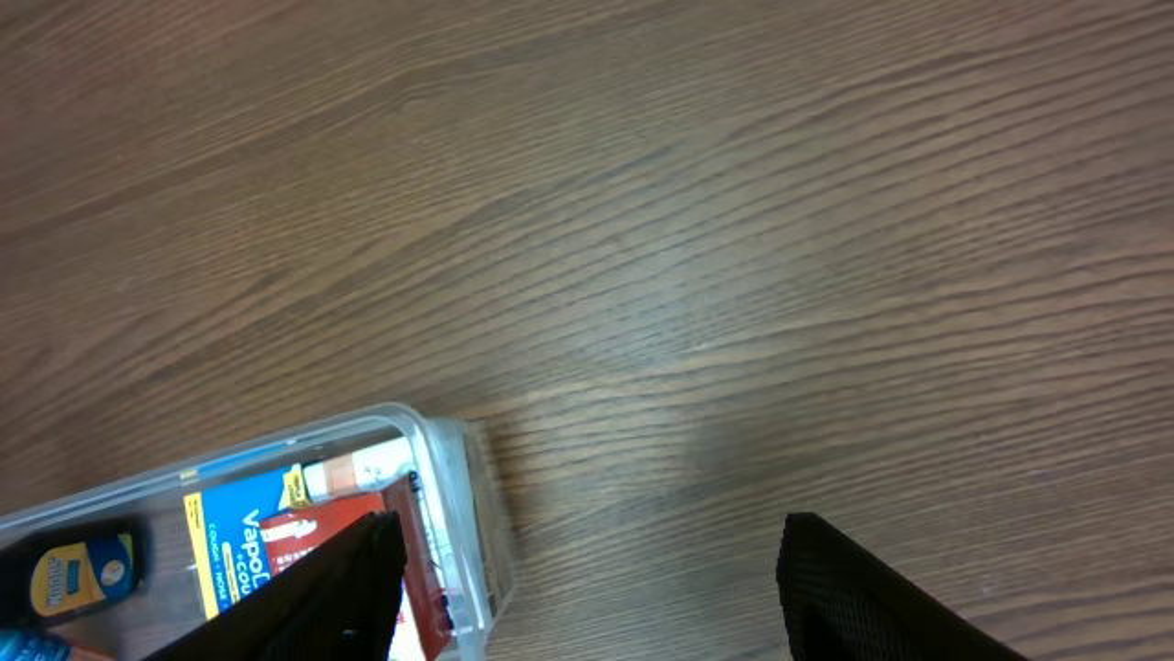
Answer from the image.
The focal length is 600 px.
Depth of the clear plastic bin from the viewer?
0.285 m.
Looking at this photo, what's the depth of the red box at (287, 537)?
0.292 m.
